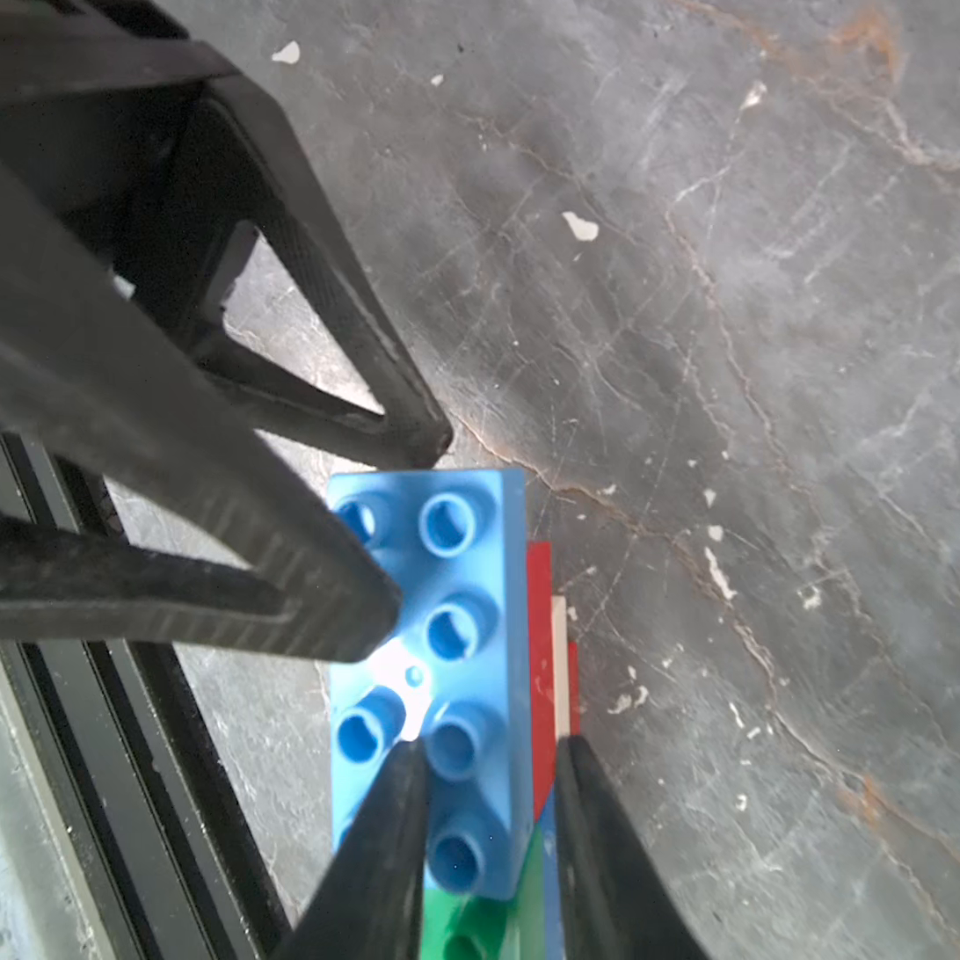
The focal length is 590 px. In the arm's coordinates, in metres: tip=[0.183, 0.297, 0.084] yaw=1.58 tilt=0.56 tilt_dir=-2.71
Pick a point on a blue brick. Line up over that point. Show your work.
Blue brick: at (439, 687)
Where the gripper would land: (493, 768)
Error right in the image ≈ -0.009 m
Error up in the image ≈ 0.011 m
Image right, in the arm's axes = (cos(yaw), sin(yaw)) = (cos(1.58), sin(1.58)) = (-0.009, 1.000)
Image up, in the arm's axes = (-sin(yaw), cos(yaw)) = (-1.000, -0.009)
Move = error right × image right + error up × image up = -0.009 × (-0.009, 1.000) + 0.011 × (-1.000, -0.009) = (-0.011, -0.009) m
New position = tip + move = (0.183, 0.297) + (-0.011, -0.009) = (0.172, 0.288) m
Distance to move = √((-0.011)² + (-0.009)²) = 0.014 m
Lined up before the move (within 0.02 m)? 0.014 < 0.02, so yes
